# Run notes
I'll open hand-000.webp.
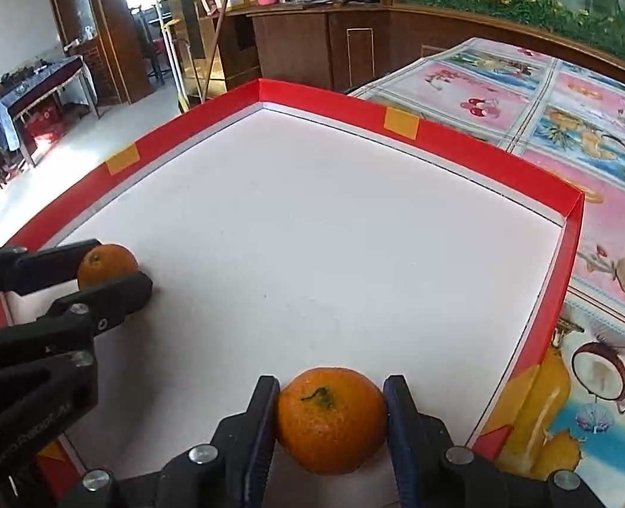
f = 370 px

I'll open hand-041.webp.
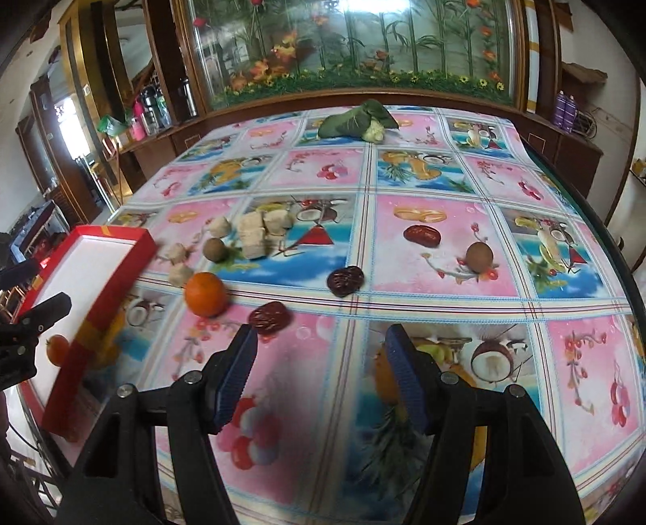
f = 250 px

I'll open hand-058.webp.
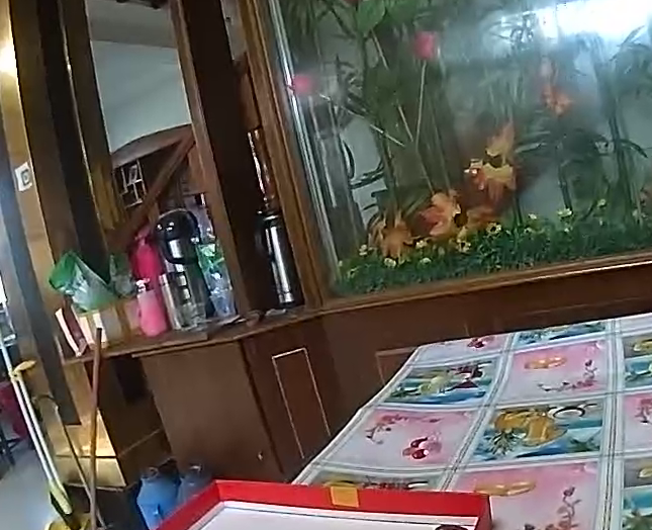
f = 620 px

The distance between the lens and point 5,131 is 2145 millimetres.
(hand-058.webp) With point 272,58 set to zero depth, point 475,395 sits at -1041 millimetres.
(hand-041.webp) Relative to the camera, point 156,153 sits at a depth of 1217 millimetres.
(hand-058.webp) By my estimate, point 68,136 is 2275 millimetres from the camera.
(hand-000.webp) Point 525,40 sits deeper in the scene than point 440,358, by 768 millimetres.
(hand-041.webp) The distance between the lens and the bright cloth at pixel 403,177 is 278 millimetres.
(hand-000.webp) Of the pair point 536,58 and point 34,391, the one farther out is point 536,58.
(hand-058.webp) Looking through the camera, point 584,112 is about 1441 millimetres away.
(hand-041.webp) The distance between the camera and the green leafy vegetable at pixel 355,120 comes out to 360 millimetres.
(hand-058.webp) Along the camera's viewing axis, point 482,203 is 1566 millimetres out.
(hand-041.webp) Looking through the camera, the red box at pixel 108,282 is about 178 millimetres away.
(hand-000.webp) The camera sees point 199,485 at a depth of 62 millimetres.
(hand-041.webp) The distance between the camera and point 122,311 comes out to 190 millimetres.
